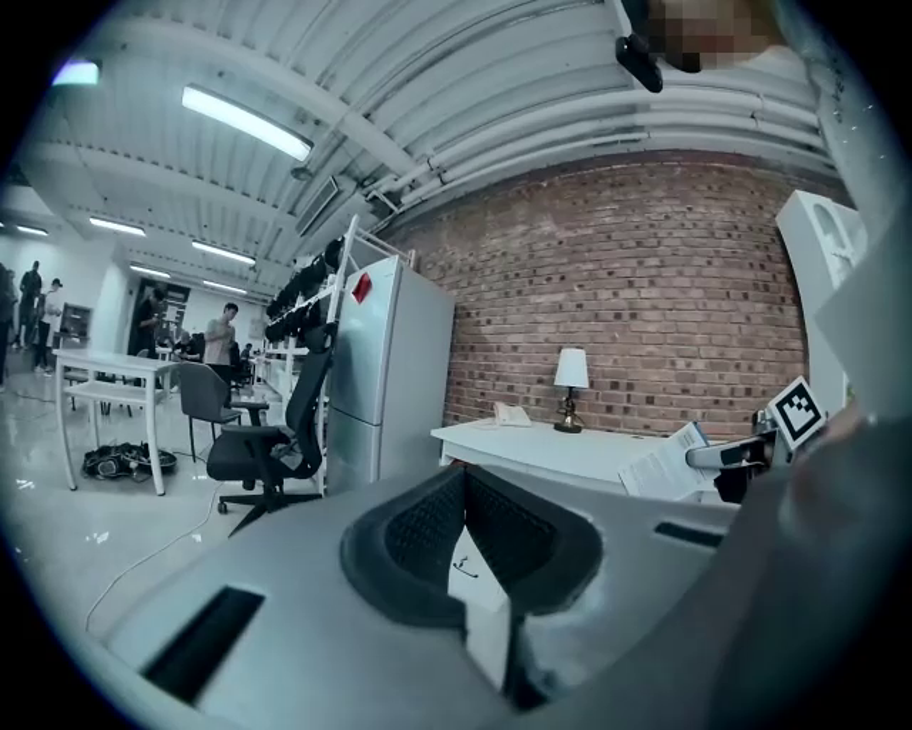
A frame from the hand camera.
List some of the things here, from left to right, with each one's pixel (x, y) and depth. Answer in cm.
- white metal rack: [278, 375], 192.6 cm
- white refrigerator: [388, 375], 99.4 cm
- open book: [505, 415], 95.6 cm
- white table lamp: [572, 368], 89.8 cm
- white table: [587, 459], 55.6 cm

